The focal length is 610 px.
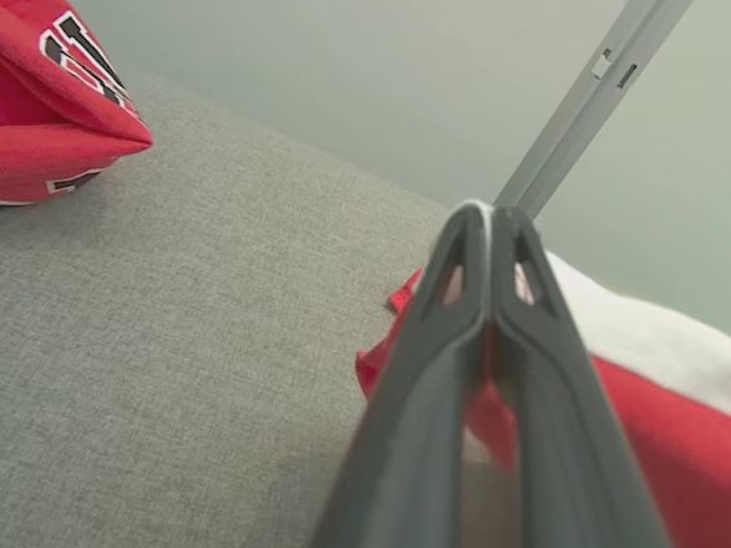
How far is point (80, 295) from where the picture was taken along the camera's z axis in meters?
0.24

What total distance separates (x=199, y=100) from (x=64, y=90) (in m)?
0.17

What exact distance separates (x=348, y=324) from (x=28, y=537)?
0.14 m

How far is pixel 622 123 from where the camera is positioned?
0.70 metres

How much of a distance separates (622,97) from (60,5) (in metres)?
0.61

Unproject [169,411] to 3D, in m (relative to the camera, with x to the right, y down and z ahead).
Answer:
(-0.065, 0.046, 0.225)

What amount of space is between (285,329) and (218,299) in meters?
0.03

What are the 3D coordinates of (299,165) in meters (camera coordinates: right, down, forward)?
(-0.041, -0.069, 0.388)

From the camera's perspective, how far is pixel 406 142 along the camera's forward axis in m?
0.72

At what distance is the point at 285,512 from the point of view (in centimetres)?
21.5

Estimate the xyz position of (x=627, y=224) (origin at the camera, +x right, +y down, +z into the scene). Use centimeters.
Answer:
(35.5, -6.5, 78.4)

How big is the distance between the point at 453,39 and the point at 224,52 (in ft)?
0.81

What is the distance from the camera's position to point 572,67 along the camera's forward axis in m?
0.66

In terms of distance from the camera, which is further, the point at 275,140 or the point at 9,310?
the point at 275,140

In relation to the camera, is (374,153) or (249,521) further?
(374,153)

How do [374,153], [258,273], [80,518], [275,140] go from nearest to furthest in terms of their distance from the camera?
[80,518]
[258,273]
[275,140]
[374,153]

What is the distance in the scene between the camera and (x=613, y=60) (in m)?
0.65

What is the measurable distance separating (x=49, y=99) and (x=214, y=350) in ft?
0.36

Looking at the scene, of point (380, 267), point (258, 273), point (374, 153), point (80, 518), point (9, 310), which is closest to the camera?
point (80, 518)

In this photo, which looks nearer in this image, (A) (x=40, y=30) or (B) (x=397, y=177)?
(A) (x=40, y=30)

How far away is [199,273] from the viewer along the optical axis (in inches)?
10.87

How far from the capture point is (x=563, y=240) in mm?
803

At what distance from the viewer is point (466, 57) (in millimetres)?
653
